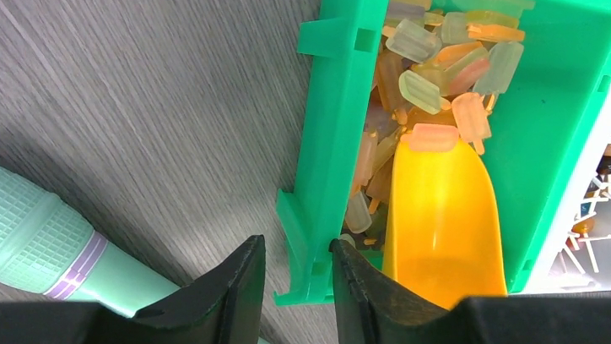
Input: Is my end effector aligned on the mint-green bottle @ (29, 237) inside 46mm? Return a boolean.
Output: false
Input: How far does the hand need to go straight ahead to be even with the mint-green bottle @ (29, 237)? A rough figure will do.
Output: 6mm
